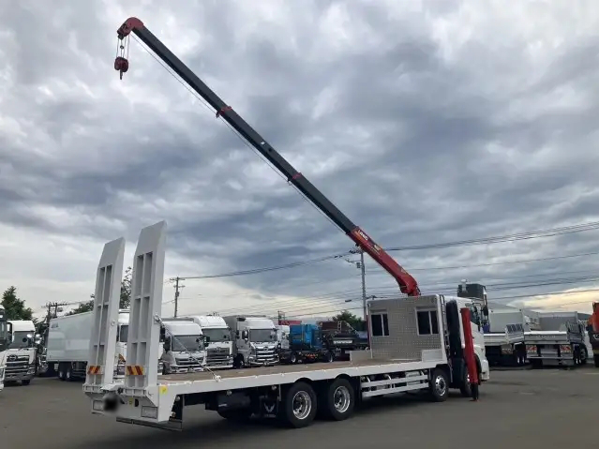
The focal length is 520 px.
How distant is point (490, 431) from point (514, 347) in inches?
881

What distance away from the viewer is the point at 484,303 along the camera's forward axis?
17.0m

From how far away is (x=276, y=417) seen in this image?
10.5 meters

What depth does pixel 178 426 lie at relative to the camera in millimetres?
8798

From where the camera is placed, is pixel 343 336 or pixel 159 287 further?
pixel 343 336

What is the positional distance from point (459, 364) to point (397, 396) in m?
2.28

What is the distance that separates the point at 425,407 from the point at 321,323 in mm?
36086

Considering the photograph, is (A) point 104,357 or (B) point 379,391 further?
(B) point 379,391

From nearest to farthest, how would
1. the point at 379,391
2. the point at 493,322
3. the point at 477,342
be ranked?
the point at 379,391 < the point at 477,342 < the point at 493,322

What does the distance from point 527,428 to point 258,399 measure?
517 centimetres

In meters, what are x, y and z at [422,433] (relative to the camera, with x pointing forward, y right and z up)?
(9.72, 2.28, -3.88)

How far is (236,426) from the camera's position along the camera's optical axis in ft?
36.8

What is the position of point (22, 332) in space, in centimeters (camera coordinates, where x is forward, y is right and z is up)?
(2709, -1428, -557)

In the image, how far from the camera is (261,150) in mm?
19611

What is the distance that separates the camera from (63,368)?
2989cm

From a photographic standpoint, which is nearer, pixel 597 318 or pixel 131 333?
pixel 131 333

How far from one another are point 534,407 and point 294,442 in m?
7.06

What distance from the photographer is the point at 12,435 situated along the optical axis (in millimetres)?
10833

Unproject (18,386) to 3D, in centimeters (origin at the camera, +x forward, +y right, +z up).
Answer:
(2575, -1380, -796)

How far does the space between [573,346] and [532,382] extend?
11.2 meters

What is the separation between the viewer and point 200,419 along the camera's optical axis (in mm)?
12525

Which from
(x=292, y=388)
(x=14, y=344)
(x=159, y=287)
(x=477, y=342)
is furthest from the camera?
(x=14, y=344)

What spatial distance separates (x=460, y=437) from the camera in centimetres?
925
